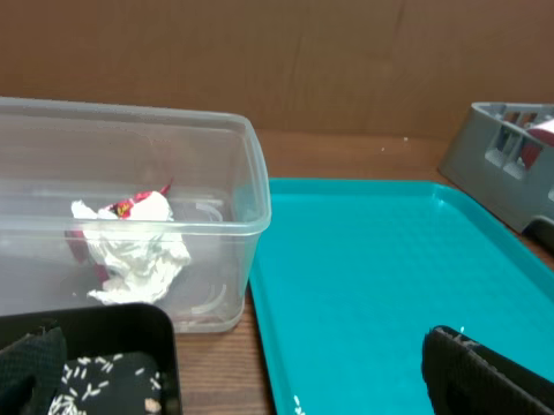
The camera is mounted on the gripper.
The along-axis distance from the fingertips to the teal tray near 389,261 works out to 242 millimeters.
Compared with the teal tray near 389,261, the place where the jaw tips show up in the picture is lower.
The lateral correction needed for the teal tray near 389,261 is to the right.
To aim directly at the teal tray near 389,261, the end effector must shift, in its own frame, down.
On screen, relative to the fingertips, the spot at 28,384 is lower.
